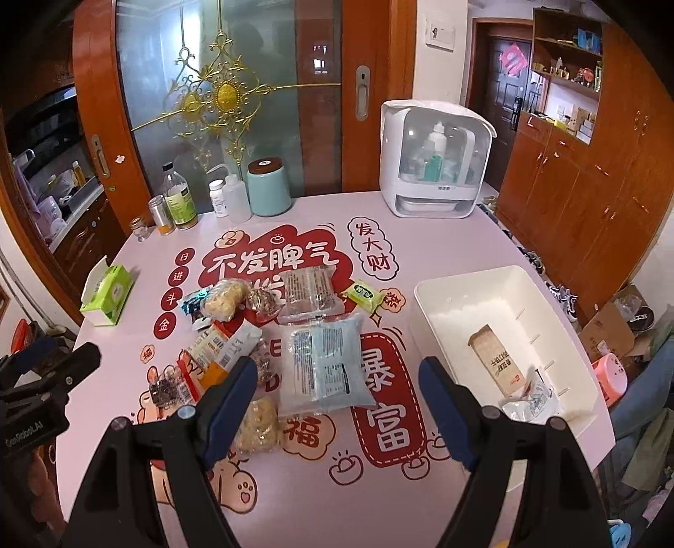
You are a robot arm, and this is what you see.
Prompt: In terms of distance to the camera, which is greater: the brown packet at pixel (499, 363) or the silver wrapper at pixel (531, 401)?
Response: The more distant is the brown packet.

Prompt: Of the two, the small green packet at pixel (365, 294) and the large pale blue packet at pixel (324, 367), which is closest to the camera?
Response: The large pale blue packet is nearer the lens.

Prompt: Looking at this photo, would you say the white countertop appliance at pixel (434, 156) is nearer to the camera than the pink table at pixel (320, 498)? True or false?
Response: False.

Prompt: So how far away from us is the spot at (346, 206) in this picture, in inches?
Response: It's roughly 25.8 in from the lens.

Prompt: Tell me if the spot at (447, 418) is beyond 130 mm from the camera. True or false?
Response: False.

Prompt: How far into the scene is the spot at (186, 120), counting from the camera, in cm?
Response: About 48.0 cm from the camera.

